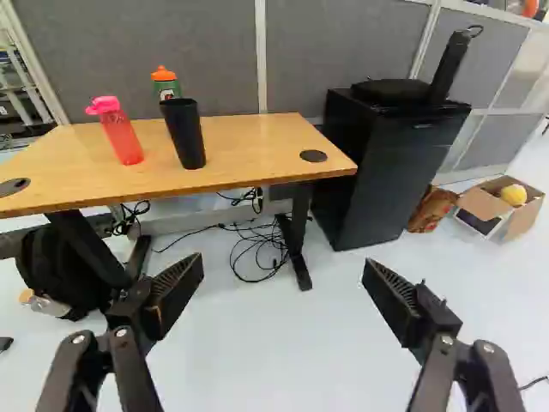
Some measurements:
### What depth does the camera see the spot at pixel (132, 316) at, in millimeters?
That's 106 mm.

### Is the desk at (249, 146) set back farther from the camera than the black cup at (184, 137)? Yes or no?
yes

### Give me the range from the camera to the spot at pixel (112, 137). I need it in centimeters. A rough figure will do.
Roughly 55 cm from the viewpoint.

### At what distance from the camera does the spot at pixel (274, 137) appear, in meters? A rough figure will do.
Its depth is about 0.80 m.

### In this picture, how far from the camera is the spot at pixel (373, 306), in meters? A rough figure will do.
Maybe 0.98 m.

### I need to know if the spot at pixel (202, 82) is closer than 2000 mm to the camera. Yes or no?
yes

